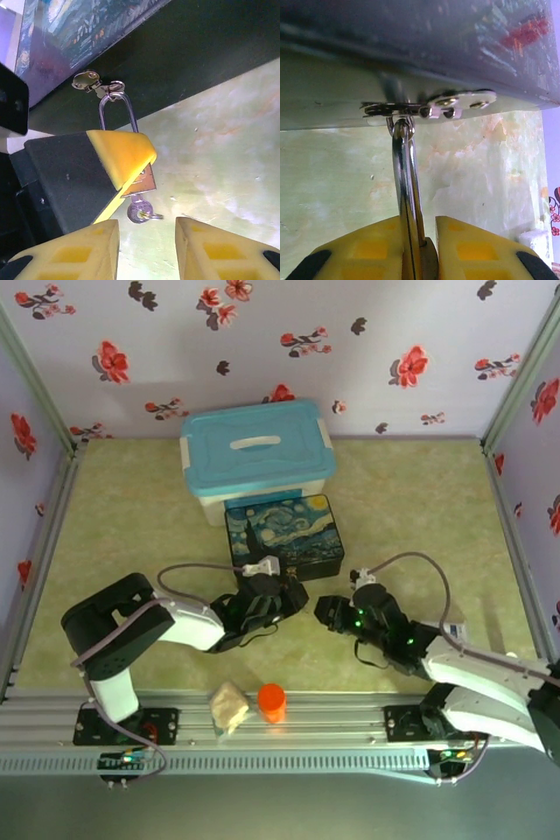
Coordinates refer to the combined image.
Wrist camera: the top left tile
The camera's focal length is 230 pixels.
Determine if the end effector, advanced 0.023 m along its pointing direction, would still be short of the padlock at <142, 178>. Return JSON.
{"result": true}

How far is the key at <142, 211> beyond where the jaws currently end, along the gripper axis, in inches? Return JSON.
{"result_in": 1.6}

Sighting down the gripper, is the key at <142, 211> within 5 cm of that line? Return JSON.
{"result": true}

